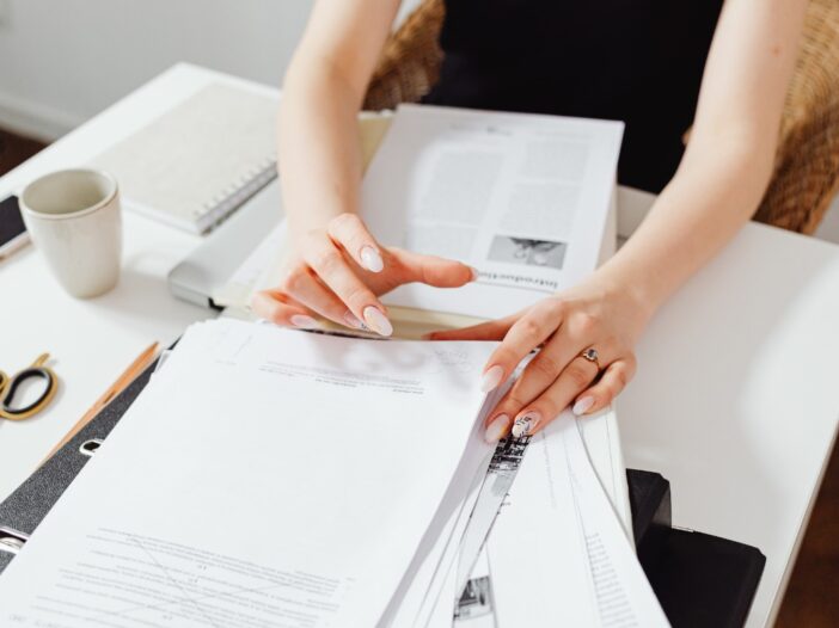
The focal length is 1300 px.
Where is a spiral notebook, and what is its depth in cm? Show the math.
Position in the image: (198, 158)
Endpoints: (122, 194), (275, 119)
Apparent span = √((275 - 122)² + (194 - 119)²) = 170 px
True span ≈ 15.5 cm
Distance = focal length × true span / apparent span = 1300 × 15.5 / 170 = 118.5 cm
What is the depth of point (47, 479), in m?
0.866
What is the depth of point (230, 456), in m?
0.846
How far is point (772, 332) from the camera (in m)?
1.004
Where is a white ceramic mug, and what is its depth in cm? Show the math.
Position in the image: (77, 228)
Endpoints: (57, 172), (98, 295)
Apparent span = √((98 - 57)² + (295 - 172)²) = 130 px
True span ≈ 10.1 cm
Distance = focal length × true span / apparent span = 1300 × 10.1 / 130 = 101.0 cm
